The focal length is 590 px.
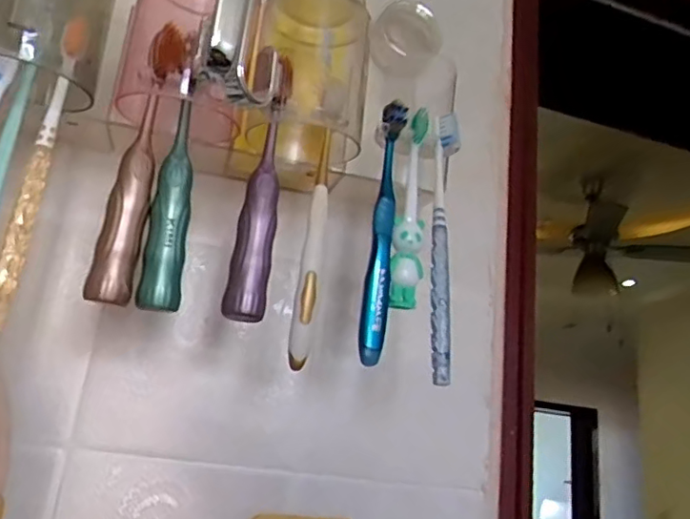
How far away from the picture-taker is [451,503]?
0.439 m

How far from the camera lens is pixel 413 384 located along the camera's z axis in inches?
18.02

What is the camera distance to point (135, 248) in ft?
1.102

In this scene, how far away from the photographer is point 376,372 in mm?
453

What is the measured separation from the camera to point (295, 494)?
1.341 feet

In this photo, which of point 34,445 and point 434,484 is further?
point 434,484

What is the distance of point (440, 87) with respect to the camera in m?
0.478

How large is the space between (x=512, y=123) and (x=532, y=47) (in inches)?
3.43

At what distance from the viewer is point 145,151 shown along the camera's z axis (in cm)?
34.9

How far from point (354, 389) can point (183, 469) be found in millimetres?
132

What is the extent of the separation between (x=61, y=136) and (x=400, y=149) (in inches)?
9.60

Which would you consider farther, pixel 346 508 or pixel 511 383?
pixel 511 383

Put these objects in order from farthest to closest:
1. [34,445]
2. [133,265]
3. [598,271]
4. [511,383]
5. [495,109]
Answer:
[598,271], [495,109], [511,383], [34,445], [133,265]

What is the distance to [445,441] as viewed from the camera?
45.3 cm

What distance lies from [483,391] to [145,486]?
0.257m

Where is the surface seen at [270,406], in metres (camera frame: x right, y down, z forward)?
(-0.054, 0.106, 0.426)

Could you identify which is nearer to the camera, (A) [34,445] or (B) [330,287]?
(A) [34,445]

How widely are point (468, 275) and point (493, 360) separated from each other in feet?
0.239

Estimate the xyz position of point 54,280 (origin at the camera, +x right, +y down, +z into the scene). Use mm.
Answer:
(-197, 15, 402)

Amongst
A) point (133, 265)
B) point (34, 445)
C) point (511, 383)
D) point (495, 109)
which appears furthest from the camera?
point (495, 109)

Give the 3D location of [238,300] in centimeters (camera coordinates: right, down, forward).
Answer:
(-6.0, 2.3, 33.4)

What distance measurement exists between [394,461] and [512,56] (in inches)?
15.25

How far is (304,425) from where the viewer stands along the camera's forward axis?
0.426 metres
